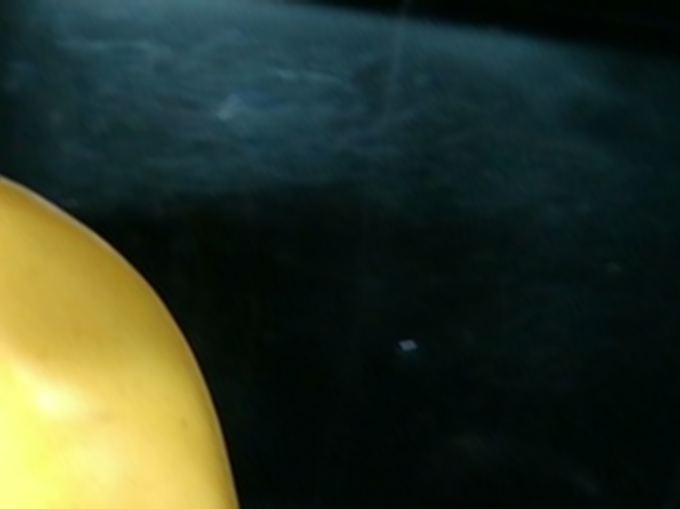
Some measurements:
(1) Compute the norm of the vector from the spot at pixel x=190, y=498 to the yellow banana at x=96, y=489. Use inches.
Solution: 0.5
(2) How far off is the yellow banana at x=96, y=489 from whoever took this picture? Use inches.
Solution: 4.8
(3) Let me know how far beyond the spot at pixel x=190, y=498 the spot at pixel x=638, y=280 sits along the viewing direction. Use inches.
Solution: 6.7
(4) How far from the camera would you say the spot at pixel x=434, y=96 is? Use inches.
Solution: 11.0
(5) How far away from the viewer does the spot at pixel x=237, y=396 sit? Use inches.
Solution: 11.6
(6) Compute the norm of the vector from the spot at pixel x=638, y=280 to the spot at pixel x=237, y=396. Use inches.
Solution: 5.1
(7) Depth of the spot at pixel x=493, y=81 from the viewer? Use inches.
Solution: 11.0
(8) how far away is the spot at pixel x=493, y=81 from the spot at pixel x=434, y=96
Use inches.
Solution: 0.7
